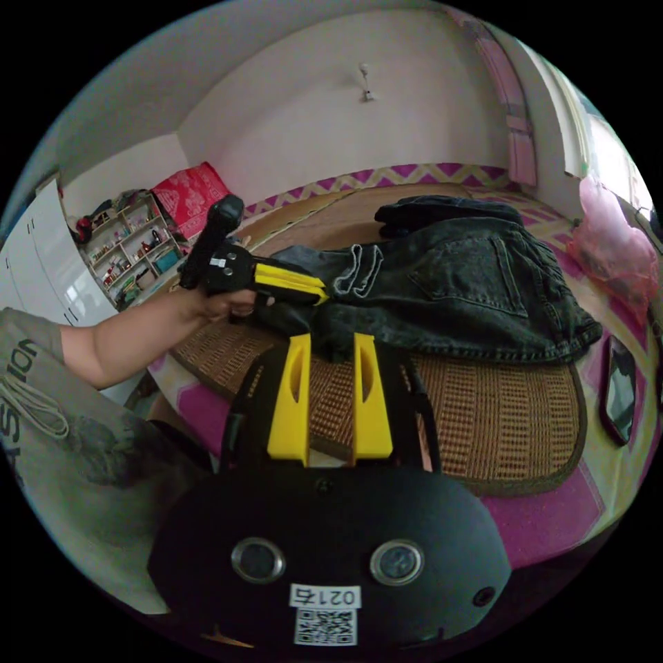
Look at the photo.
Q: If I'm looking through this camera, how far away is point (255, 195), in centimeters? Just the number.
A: 216.7
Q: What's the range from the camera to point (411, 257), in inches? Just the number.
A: 14.4
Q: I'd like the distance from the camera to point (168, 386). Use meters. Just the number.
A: 0.353
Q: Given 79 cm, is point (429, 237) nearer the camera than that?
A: yes
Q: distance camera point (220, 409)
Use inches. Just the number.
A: 11.0
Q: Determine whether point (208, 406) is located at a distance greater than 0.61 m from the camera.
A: no
